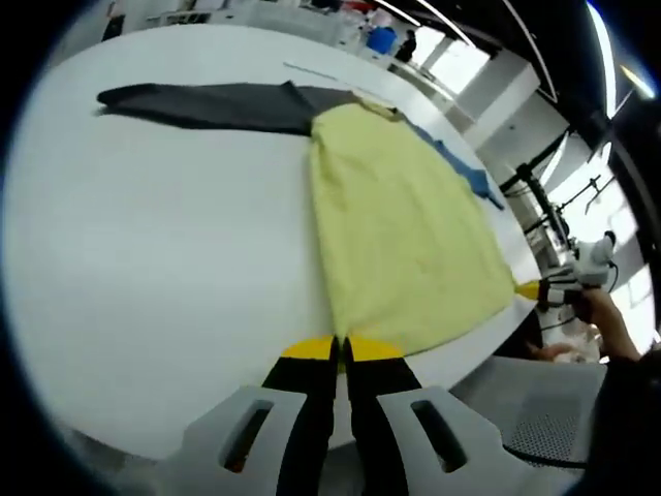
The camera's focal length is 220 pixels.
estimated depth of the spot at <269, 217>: 15.5 cm.
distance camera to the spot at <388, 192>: 23.3 cm.
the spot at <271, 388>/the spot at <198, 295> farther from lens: The spot at <198, 295>.
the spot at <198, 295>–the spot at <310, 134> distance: 20.4 cm.
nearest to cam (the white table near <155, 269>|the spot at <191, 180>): The white table near <155, 269>.
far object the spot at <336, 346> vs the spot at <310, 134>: The spot at <310, 134>.
